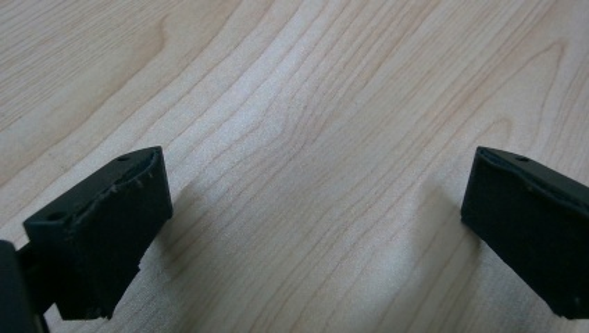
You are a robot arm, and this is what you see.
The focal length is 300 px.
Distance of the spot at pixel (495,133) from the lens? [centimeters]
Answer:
It's roughly 10.5 cm from the lens.
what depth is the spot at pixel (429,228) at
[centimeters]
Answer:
I'd say 9.2 cm.
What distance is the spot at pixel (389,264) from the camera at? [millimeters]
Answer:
I'd estimate 88 mm.
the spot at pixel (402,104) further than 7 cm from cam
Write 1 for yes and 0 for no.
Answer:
1
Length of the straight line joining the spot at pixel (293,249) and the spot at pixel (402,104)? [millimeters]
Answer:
65 mm or so.
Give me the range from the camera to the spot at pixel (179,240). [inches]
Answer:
I'd say 3.6 in.
